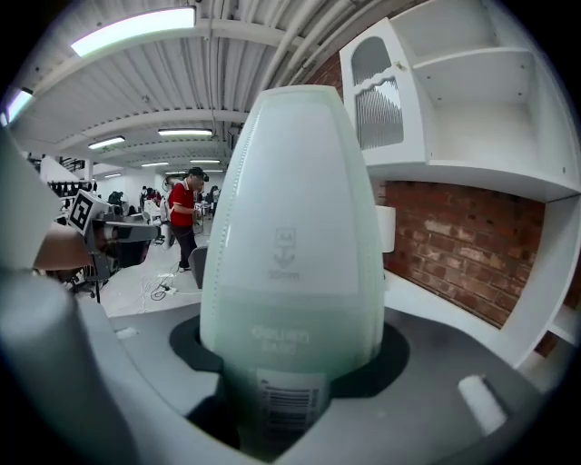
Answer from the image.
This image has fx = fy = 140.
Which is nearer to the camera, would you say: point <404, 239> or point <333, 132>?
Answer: point <333, 132>
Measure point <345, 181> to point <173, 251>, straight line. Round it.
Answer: ~135 inches
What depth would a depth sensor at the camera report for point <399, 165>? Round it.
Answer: ~12 inches
